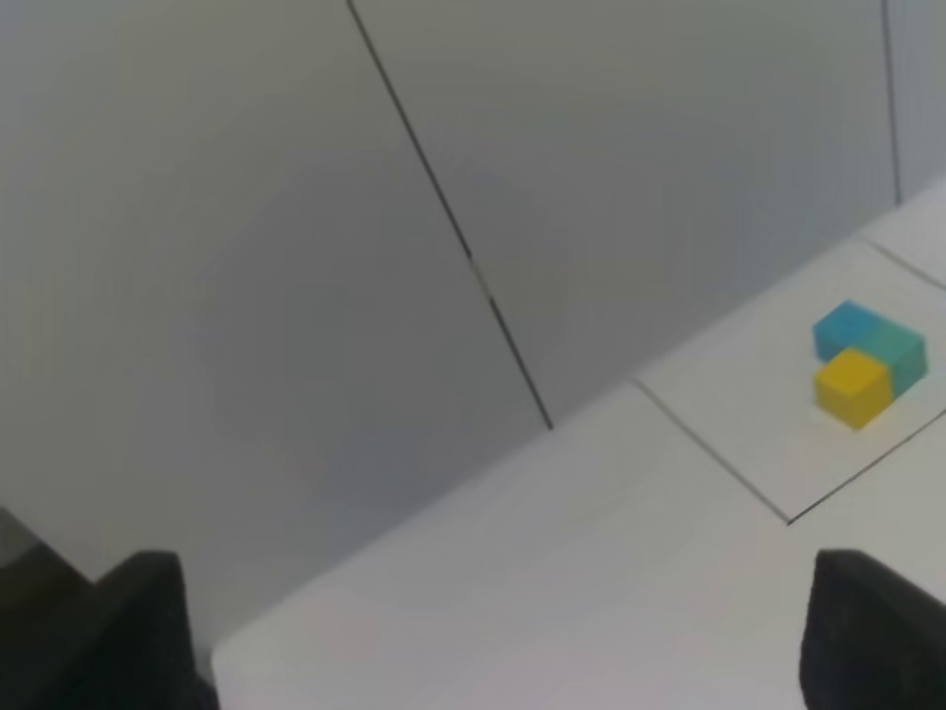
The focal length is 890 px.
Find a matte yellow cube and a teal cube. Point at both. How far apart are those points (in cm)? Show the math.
Matte yellow cube: pixel (855, 383), depth ≈ 70.0 cm
Teal cube: pixel (892, 343), depth ≈ 71.1 cm
Gap across the image ≈ 4.5 cm
Depth gap = 71.1 - 70.0 = 1.1 cm
Distance = √(gap across the image² + depth gap²) = √(4.5² + 1.1²) = 4.6 cm
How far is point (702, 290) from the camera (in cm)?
84.3
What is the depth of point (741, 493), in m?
0.717
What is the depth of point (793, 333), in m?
0.812
